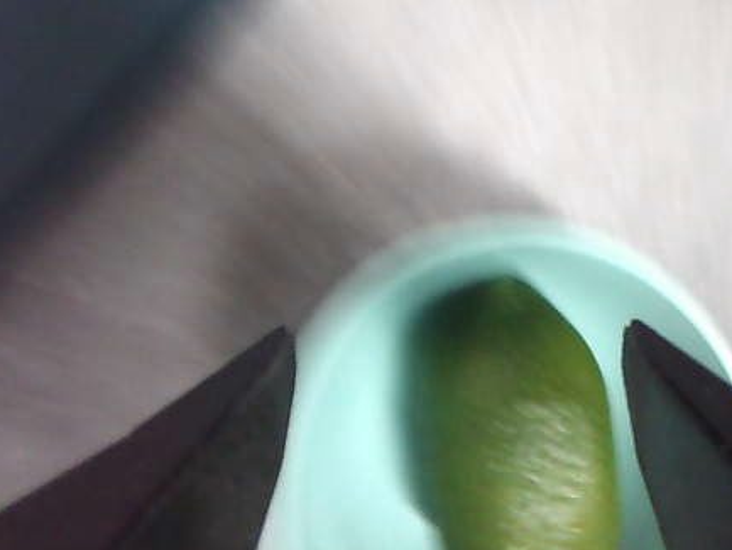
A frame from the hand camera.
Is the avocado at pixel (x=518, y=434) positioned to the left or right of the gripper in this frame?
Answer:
right
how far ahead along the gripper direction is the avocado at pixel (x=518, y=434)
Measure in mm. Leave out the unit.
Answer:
46
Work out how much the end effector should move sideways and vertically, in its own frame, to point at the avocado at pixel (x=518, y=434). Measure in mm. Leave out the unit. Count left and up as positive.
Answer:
[-13, -56]
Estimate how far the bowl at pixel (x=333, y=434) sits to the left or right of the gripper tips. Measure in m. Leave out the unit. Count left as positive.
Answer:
+0.036
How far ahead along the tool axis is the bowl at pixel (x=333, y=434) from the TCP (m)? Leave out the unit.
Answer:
0.064
